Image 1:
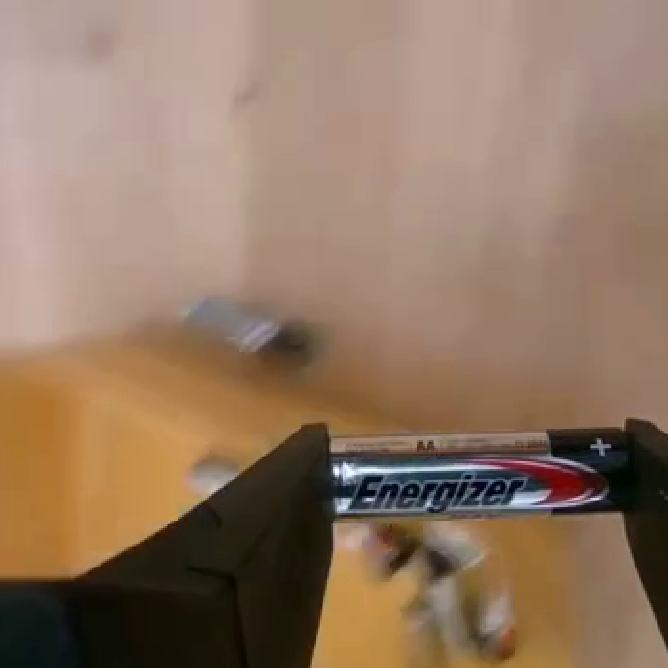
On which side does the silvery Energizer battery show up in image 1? right
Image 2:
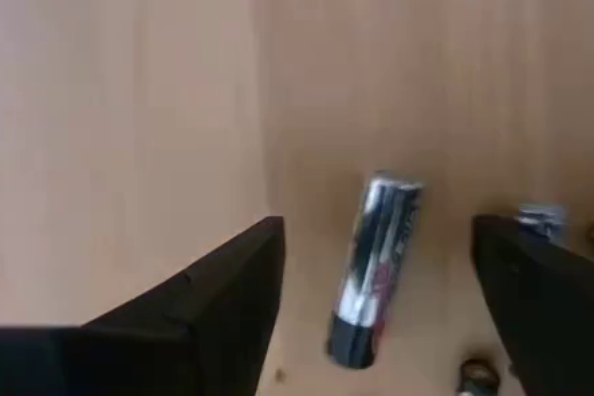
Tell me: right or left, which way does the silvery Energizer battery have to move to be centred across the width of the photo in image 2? left
